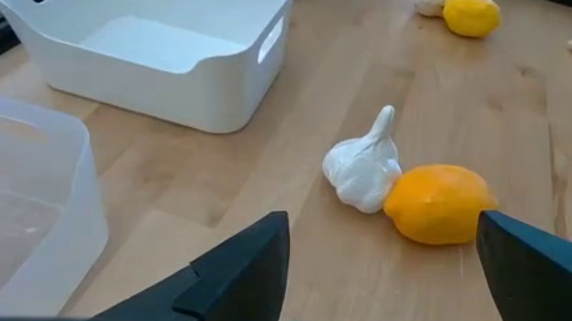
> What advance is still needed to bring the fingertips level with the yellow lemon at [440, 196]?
5.9 inches
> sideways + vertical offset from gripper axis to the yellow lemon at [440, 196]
Right by 2.0 inches, down by 2.2 inches
